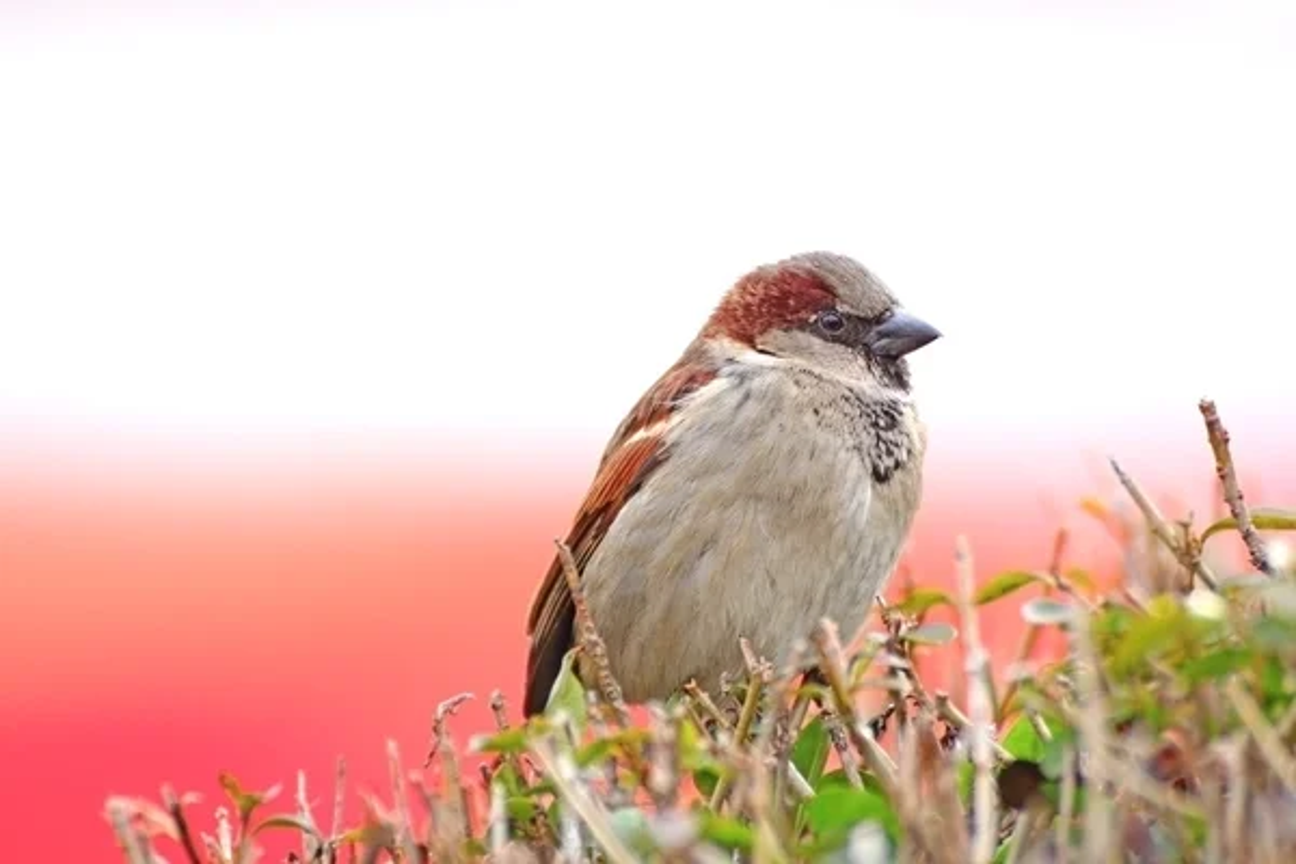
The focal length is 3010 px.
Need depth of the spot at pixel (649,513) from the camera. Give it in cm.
Approx. 96.5 centimetres

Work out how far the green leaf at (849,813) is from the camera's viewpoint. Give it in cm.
Approx. 56.7 centimetres

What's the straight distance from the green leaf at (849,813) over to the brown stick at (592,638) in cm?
Approx. 9.9 centimetres

